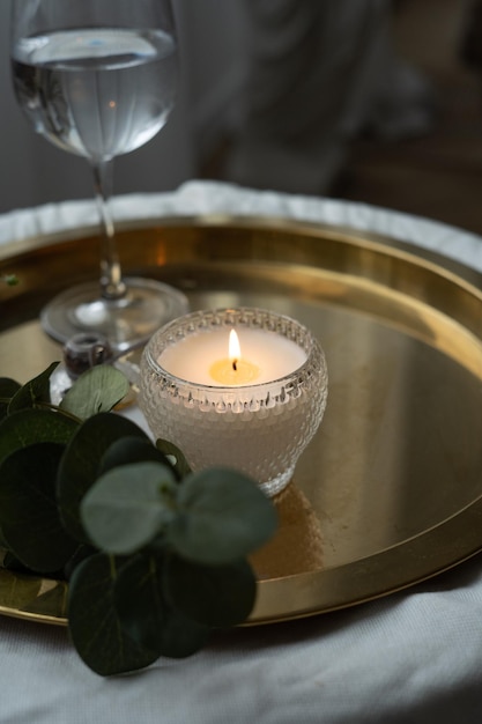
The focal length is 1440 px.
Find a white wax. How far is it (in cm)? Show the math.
Location: (216, 349)
Opposite edges: (158, 357), (305, 353)
Span in pixels = √((305 − 158)² + (357 − 353)²) = 147 px
Real span ≈ 6.7 cm
Distance from the camera = focal length × real span ÷ span in pixels = 1440 × 6.7 ÷ 147 = 65.6 cm
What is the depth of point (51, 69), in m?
0.753
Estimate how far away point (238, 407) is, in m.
0.603
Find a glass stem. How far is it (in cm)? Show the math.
Location: (108, 235)
Opposite edges: (101, 161), (113, 298)
Span in pixels = √((113 − 101)² + (298 − 161)²) = 138 px
Real span ≈ 7.9 cm
Distance from the camera = focal length × real span ÷ span in pixels = 1440 × 7.9 ÷ 138 = 82.4 cm
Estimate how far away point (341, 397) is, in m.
0.722
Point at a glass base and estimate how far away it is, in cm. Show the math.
Location: (113, 312)
Opposite edges: (41, 319), (187, 305)
Span in pixels = √((187 − 41)² + (319 − 305)²) = 147 px
Real span ≈ 8.5 cm
Distance from the camera = focal length × real span ÷ span in pixels = 1440 × 8.5 ÷ 147 = 83.3 cm
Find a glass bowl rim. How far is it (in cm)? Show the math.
Location: (235, 388)
Opposite edges: (142, 355), (323, 351)
Span in pixels = √((323 − 142)² + (355 − 351)²) = 181 px
Real span ≈ 7.9 cm
Distance from the camera = focal length × real span ÷ span in pixels = 1440 × 7.9 ÷ 181 = 62.9 cm
